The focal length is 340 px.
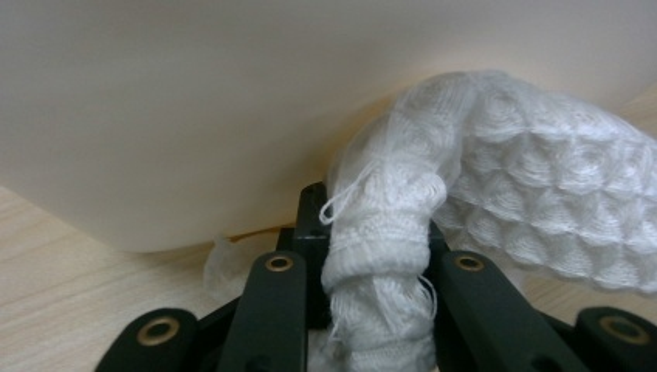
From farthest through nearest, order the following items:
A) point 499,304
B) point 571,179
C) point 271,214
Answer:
1. point 271,214
2. point 571,179
3. point 499,304

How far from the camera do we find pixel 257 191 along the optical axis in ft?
0.33

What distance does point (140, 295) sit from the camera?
0.14 m

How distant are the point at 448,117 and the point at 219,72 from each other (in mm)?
48

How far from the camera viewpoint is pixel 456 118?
0.07 meters

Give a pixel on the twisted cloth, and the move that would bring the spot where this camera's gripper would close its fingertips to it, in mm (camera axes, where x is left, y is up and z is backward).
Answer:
(543, 202), offset (-44, 3, 30)

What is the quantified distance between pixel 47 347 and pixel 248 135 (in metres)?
0.12

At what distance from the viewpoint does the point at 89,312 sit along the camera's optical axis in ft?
0.43

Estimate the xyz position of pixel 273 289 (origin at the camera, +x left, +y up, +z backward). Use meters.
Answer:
(0.011, -0.020, -0.065)

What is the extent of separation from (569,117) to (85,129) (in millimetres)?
102

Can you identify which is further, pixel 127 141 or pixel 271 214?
pixel 271 214

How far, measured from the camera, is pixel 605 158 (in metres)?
0.08

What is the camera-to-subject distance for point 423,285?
7.1 cm

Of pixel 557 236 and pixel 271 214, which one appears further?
pixel 271 214

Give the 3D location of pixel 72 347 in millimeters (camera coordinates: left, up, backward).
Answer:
(96, -60, -125)

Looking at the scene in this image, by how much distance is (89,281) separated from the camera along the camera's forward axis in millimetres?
137

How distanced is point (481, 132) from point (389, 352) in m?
0.05

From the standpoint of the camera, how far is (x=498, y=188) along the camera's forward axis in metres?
0.09
